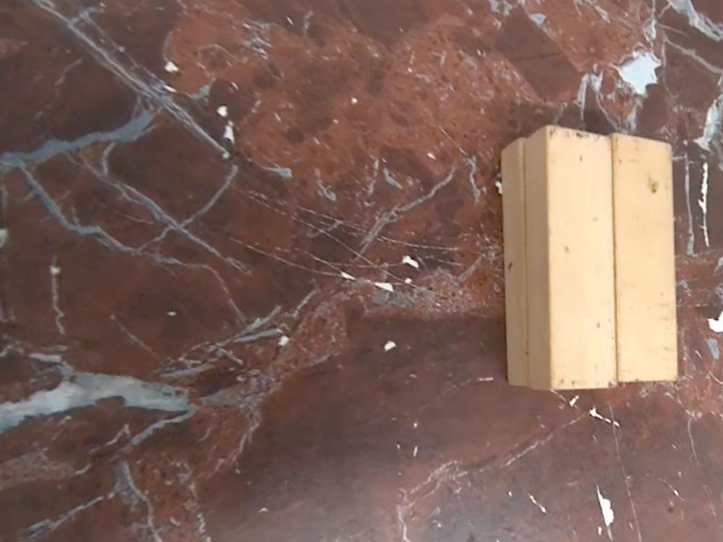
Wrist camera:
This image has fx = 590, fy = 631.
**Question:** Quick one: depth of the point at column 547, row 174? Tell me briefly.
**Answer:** 0.175 m.

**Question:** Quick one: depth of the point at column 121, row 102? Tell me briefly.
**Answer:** 0.182 m.

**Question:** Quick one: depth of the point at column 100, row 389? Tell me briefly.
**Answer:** 0.171 m.

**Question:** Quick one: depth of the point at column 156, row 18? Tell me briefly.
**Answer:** 0.188 m.

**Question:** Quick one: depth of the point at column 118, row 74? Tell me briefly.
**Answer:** 0.183 m.

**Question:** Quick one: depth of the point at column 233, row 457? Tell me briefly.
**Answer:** 0.174 m.

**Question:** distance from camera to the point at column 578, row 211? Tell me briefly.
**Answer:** 0.175 m or so.

